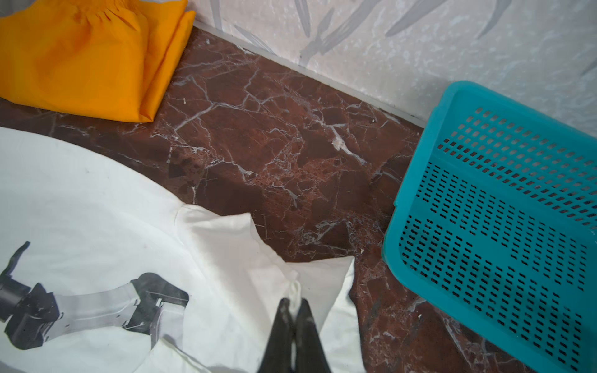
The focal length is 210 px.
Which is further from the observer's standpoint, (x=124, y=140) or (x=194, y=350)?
(x=124, y=140)

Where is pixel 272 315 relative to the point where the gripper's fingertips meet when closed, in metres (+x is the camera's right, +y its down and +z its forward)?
(-0.017, 0.068, 0.115)

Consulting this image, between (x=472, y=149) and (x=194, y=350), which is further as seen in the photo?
(x=472, y=149)

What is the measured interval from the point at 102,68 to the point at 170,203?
0.253 metres

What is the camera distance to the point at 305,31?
1.243 feet

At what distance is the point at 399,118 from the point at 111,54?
50.2 centimetres

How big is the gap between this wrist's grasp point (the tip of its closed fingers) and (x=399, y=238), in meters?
0.152

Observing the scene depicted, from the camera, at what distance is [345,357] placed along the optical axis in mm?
253

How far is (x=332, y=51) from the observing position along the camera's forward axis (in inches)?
15.10

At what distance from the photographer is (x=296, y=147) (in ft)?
1.152

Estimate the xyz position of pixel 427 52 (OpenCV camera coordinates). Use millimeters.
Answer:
(205, -191, 316)

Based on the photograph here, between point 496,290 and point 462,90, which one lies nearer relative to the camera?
point 462,90

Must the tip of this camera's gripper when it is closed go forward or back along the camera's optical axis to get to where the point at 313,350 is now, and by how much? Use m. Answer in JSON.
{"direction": "back", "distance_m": 0.030}

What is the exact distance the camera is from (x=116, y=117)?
13.10 inches

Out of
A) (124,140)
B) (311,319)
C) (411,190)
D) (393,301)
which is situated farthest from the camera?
(124,140)

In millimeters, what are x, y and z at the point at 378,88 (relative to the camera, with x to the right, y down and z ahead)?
(165, -175, 398)

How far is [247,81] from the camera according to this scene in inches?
15.48

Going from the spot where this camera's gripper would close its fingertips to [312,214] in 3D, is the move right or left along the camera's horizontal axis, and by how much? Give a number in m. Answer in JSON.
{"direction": "right", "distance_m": 0.033}

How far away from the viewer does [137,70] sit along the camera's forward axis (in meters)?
0.340

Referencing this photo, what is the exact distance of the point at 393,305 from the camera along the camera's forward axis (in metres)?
0.278

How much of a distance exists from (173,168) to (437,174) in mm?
421

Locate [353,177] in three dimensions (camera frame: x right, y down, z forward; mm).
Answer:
(100, -16, 338)

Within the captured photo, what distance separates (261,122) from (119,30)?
0.901 ft

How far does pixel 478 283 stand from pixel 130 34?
0.636 metres

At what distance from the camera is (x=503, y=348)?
17.5cm

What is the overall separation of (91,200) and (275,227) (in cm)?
27.1

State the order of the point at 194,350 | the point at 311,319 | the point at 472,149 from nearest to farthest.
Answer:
the point at 311,319 < the point at 194,350 < the point at 472,149
